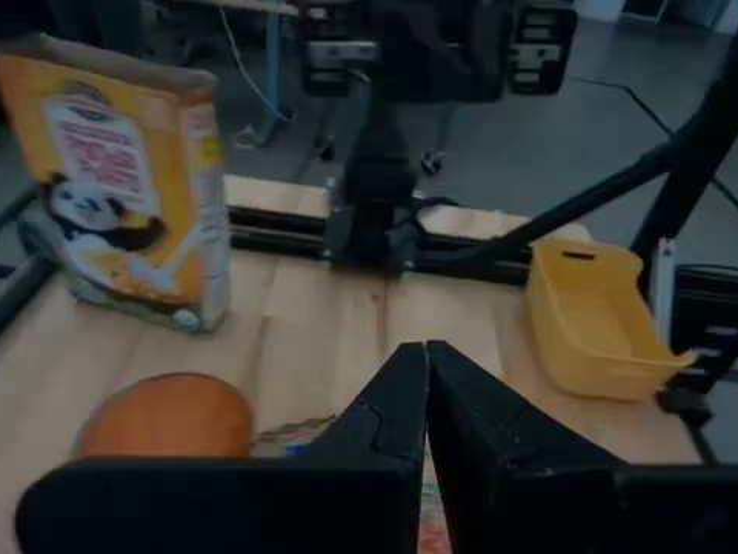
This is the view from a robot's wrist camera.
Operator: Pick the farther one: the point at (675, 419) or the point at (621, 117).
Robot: The point at (621, 117) is deeper.
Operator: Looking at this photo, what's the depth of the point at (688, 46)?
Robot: I'd estimate 5.188 m.
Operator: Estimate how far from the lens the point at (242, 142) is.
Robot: The point at (242, 142) sits about 2.707 m away.
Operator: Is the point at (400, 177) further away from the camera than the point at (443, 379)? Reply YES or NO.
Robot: YES.
